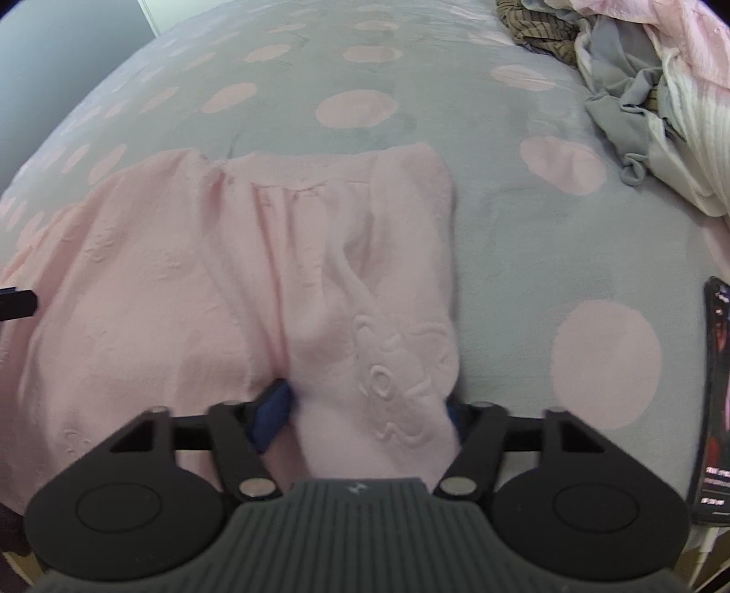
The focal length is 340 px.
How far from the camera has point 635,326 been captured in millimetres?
135

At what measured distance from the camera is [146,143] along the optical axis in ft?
1.050

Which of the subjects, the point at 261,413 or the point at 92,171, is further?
the point at 92,171

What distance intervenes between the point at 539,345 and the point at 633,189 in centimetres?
15.2

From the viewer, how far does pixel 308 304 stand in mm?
128

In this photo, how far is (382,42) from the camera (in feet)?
1.105

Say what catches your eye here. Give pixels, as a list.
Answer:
- pink garment (182, 283)
- dark phone (716, 388)

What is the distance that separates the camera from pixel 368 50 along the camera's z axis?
327 mm

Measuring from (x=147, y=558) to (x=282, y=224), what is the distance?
0.136 m

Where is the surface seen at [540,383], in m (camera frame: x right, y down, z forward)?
(0.080, 0.034, 0.134)

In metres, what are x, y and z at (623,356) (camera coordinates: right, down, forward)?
(0.129, 0.025, 0.130)

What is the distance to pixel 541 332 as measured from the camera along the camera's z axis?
0.474 feet

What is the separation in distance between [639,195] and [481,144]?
0.122m

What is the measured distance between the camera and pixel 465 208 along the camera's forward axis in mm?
184

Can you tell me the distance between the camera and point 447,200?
17.4cm

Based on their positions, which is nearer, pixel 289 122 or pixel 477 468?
pixel 477 468

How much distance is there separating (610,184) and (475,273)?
0.133 m

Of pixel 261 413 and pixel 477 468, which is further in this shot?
pixel 261 413
